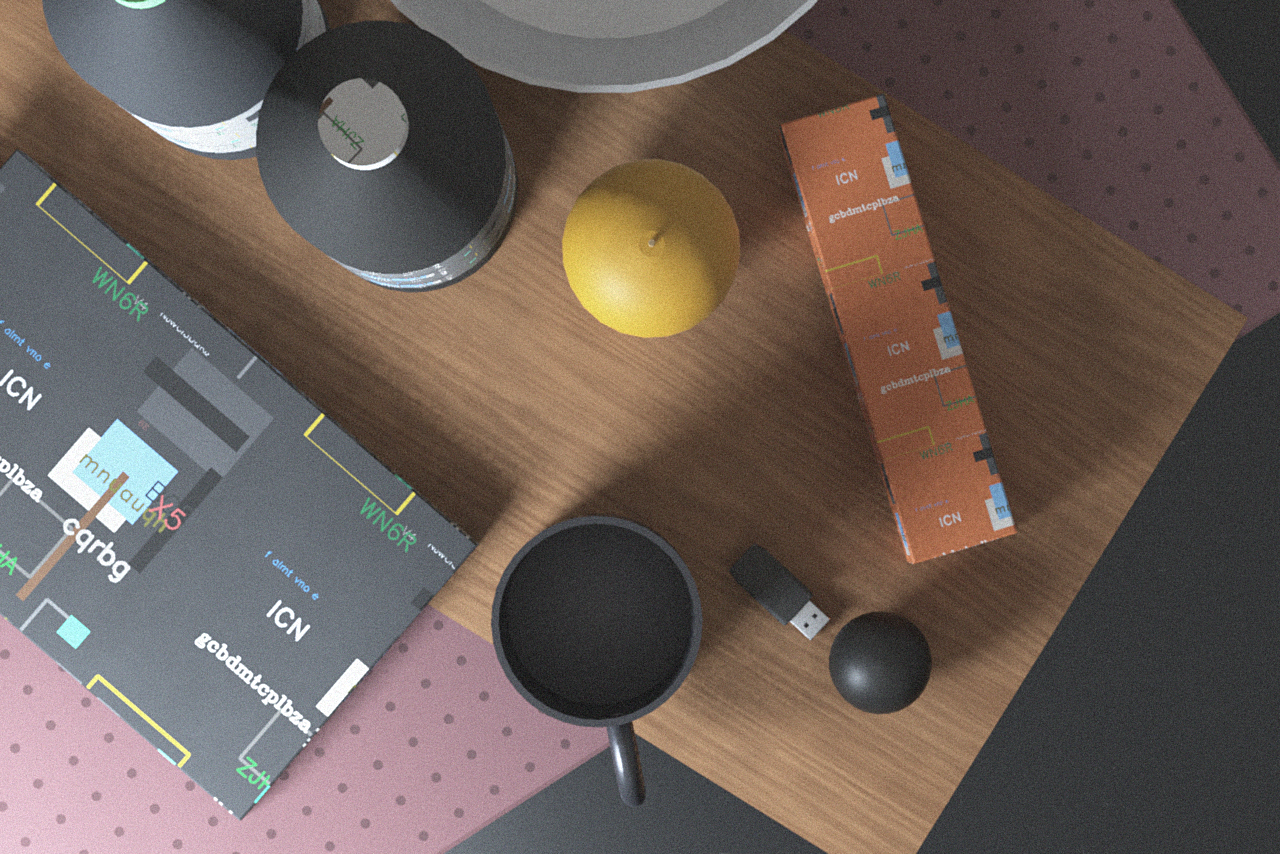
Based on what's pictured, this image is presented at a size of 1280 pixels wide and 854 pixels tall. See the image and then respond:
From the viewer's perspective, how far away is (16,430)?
161.9 cm

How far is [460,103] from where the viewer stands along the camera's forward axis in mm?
1389

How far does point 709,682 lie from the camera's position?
5.378ft

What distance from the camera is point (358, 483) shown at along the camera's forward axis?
161.9 centimetres

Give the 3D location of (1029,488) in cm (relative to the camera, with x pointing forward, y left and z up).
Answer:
(164.0, -16.4, -2.6)

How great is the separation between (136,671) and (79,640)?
0.088 feet

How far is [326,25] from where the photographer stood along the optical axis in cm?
161.5

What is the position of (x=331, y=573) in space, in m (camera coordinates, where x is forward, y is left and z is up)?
(1.619, 0.128, -0.061)

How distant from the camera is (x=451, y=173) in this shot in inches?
54.51

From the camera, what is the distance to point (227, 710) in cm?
161.8

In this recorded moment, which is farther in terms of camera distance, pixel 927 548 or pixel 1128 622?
pixel 1128 622

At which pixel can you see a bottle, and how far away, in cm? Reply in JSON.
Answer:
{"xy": [388, 155], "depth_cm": 133.0}

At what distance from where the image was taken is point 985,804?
2270mm

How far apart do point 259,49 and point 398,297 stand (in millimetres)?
251

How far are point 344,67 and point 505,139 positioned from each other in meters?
0.148

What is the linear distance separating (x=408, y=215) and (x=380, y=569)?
271 mm
